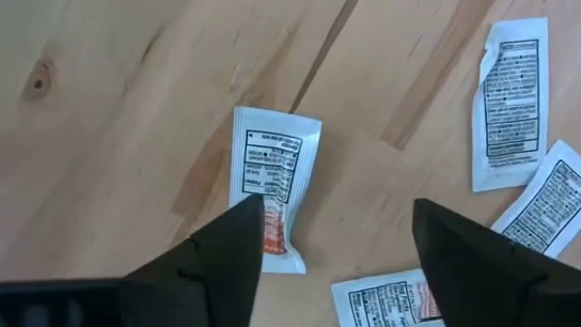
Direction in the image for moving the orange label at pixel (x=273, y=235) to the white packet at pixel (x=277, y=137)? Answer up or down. up
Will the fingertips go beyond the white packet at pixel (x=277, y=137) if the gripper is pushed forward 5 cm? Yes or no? yes
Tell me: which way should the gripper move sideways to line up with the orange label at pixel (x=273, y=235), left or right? left
